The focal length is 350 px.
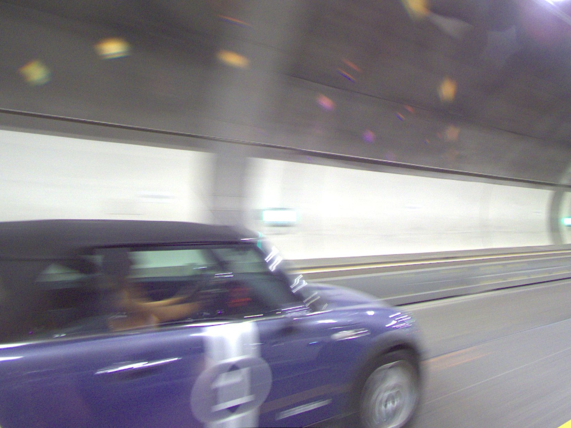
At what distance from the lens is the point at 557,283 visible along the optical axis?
829cm

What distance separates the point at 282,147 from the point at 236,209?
228 cm

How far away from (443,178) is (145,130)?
11812mm

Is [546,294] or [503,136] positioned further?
[503,136]

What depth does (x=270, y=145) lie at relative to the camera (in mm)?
10293

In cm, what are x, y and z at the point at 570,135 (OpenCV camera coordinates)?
(1387, -366, 1722)

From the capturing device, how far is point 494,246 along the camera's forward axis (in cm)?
1680

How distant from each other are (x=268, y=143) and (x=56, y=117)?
520 centimetres

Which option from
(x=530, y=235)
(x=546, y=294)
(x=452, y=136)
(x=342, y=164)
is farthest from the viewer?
(x=530, y=235)

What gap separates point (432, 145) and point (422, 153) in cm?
51

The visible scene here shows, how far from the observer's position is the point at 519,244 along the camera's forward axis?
59.2 feet

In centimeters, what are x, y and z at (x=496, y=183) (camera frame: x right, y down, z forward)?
(1005, -140, 1686)

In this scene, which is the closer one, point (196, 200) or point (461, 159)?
point (196, 200)

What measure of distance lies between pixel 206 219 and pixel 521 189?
1672cm

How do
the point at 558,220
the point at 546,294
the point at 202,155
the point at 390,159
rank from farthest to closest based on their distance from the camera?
the point at 558,220
the point at 390,159
the point at 202,155
the point at 546,294

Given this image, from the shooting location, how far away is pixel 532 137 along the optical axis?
52.5 ft

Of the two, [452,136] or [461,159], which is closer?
[452,136]

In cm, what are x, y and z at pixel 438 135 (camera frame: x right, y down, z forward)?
(578, -286, 1338)

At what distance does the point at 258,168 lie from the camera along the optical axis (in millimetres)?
10424

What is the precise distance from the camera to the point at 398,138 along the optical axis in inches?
496

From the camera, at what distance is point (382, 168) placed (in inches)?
509

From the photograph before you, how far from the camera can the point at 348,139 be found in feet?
37.9

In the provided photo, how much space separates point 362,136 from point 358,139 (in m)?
0.22
